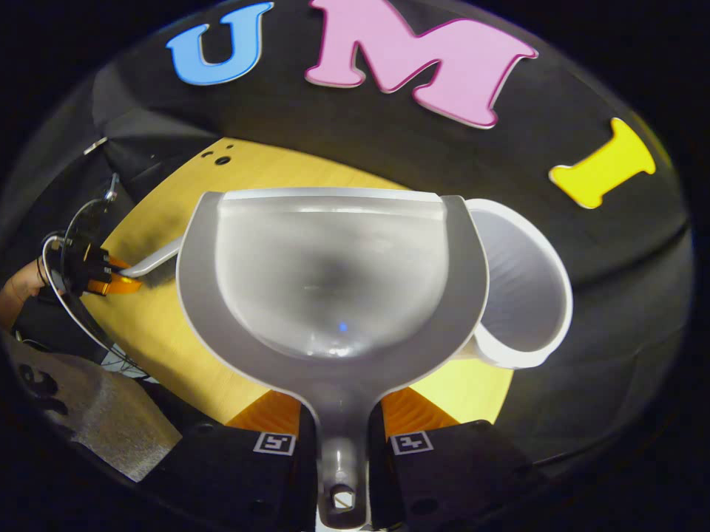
Which has the larger distance to the camera, the dustpan near (336,295) or the surface at (369,385)?
dustpan near (336,295)
Checking: how far is the desk near (159,332) from my camera right now? Answer in millimetres. No need to be exact. Number only.
331
Depth check: which is nearer the camera, the surface at (330,318) or the surface at (404,119)?
surface at (330,318)
How far off is the surface at (394,259) from whoever took this picture? Answer in millimetres. No need to be exact. Number only.
171
What's the depth of the surface at (221,415) in this frame? Answer in millimetres. No need to be exact. Number only.
285
